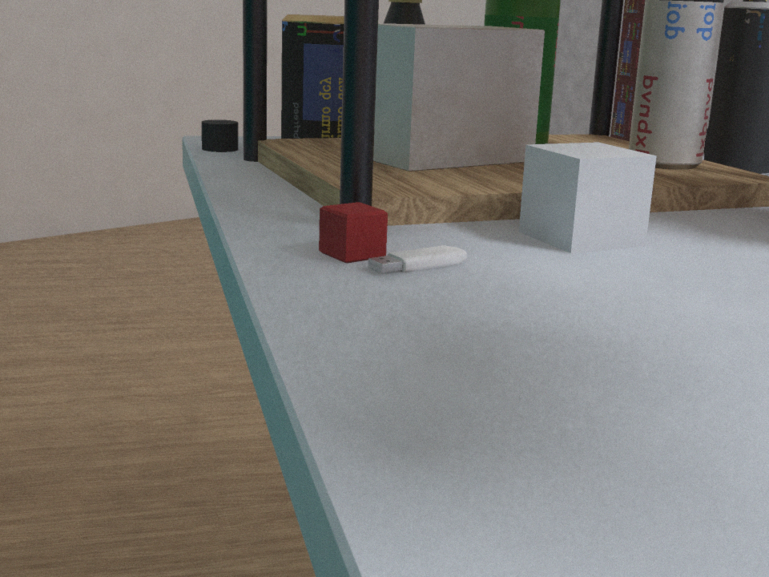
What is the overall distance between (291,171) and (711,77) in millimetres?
303

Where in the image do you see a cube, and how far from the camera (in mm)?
(586,195), 501 mm

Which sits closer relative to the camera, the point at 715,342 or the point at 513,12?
the point at 715,342

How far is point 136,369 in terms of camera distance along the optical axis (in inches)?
79.47

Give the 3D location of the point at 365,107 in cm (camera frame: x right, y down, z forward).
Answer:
(-1.0, -9.8, 51.8)

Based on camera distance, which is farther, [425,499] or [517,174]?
[517,174]

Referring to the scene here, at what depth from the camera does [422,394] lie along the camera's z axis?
31.7 cm

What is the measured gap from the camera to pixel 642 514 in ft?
0.811

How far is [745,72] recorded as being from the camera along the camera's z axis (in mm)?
733

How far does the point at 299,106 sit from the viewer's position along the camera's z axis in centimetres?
78.2

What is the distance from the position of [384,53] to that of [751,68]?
0.967 ft

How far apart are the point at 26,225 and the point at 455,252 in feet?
9.173

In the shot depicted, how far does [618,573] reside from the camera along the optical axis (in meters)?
0.221

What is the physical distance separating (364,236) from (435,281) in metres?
0.048

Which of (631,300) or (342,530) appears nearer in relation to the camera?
(342,530)

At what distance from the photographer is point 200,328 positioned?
2.285 metres

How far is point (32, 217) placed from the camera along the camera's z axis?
3.015 metres

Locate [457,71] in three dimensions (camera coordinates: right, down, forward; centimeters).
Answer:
(4.9, -14.4, 63.5)

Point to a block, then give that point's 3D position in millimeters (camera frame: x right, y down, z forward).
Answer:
(352, 232), at (-15, -28, 466)
